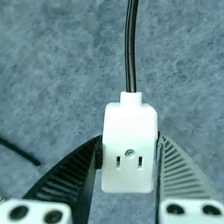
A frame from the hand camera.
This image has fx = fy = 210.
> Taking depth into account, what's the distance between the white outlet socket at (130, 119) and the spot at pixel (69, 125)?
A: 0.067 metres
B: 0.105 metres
A
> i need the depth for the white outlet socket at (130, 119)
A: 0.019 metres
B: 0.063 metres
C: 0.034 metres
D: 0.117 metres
D
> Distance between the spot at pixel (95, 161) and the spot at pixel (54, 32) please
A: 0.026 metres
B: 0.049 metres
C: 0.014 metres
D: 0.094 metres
D
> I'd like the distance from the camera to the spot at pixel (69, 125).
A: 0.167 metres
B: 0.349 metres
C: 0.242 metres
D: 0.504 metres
A
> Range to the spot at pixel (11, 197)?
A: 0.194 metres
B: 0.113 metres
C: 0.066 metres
A
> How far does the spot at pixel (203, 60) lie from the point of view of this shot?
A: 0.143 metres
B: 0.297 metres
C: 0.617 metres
A
